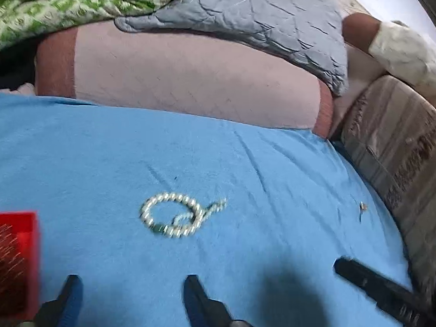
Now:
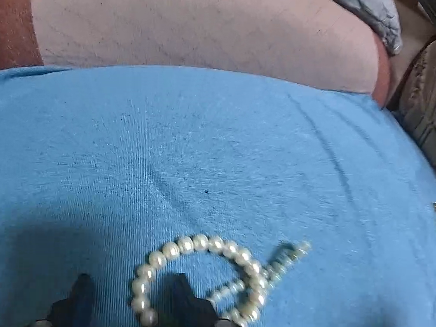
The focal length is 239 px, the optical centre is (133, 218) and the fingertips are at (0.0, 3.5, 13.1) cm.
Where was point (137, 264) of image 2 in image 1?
[142, 203]
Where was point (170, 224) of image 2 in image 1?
[158, 189]
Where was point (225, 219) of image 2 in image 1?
[185, 189]
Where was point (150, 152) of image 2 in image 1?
[148, 158]
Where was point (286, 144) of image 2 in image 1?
[225, 159]
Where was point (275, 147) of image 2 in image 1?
[218, 160]
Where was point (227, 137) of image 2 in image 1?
[190, 153]
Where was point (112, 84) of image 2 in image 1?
[125, 119]
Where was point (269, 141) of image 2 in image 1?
[215, 156]
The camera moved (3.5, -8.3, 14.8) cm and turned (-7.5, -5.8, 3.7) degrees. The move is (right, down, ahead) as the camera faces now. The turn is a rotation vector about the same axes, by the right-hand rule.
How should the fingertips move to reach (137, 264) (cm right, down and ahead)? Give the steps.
Match in image 1: (142, 203)
Lens distortion: small
With the camera's turn undone = (142, 203) rotated by (7.5, 5.8, -3.7) degrees = (165, 170)
Shift in y = 170 - 264 = -94 px
Pixels from centre = 170 - 218 = -48 px
Depth = (focal length * move down - pixels from centre * move ahead) / shift = (239 * (-8.3) - (-48) * 14.8) / (-94) = (-1983.7 - (-710.4)) / (-94) = -1273.3 / (-94) = 13.5 cm
Right of the camera = (x - centre x) * depth / focal length = (137 - 133) * 13.5 / 239 = 0.2 cm
Down from the camera = (y - centre y) * depth / focal length = (264 - 218) * 13.5 / 239 = 2.6 cm
From the fingertips = (right, down, depth) - fingertips = (0.2, 2.6, 13.5) - (0.0, 3.5, 13.1) = (0.2, -0.9, 0.4) cm
Would the fingertips close on that exact spot? maybe
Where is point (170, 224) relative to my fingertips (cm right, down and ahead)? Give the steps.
Match in image 1: (158, 189)
Lens distortion: small
With the camera's turn undone = (158, 189) rotated by (7.5, 5.8, -3.7) degrees = (181, 153)
Shift in y = 153 - 224 = -71 px
Pixels from centre = 153 - 218 = -65 px
Depth = (focal length * move down - pixels from centre * move ahead) / shift = (239 * (-8.3) - (-65) * 14.8) / (-71) = (-1983.7 - (-962)) / (-71) = -1021.7 / (-71) = 14.4 cm
Right of the camera = (x - centre x) * depth / focal length = (170 - 133) * 14.4 / 239 = 2.2 cm
Down from the camera = (y - centre y) * depth / focal length = (224 - 218) * 14.4 / 239 = 0.4 cm
From the fingertips = (right, down, depth) - fingertips = (2.2, 0.4, 14.4) - (0.0, 3.5, 13.1) = (2.2, -3.1, 1.3) cm
Would the fingertips close on that exact spot? no
